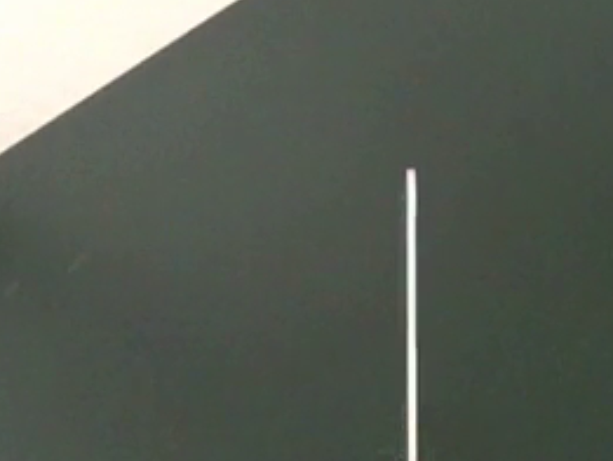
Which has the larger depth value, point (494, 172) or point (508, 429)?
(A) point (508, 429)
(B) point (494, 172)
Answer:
(B)
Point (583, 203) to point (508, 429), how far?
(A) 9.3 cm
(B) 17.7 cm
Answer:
(A)
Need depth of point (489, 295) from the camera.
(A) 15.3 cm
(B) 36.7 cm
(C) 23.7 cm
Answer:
(B)
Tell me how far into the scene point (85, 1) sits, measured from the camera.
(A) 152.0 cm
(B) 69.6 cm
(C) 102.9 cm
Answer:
(B)
